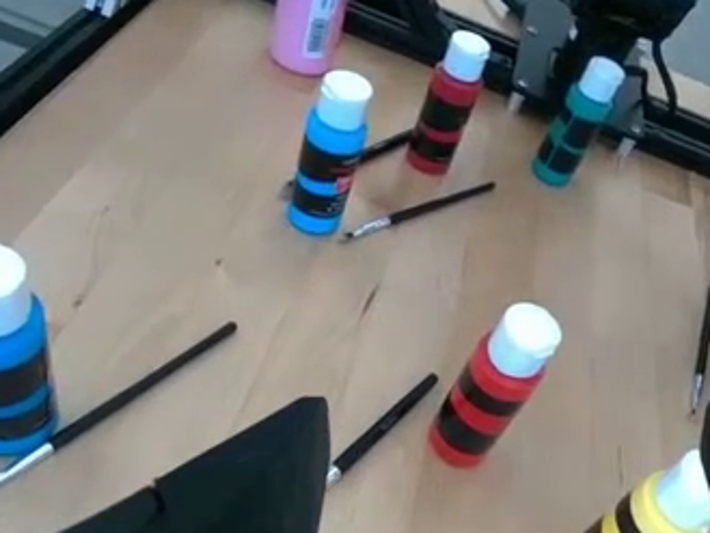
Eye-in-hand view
(1) distance from camera to the point at x=322, y=419, in inches?
Solution: 4.0
(2) distance camera the point at x=577, y=223
In inches, please.
Solution: 20.5
(3) farther from camera: the point at x=145, y=512 or the point at x=240, y=324?
Solution: point at x=240, y=324
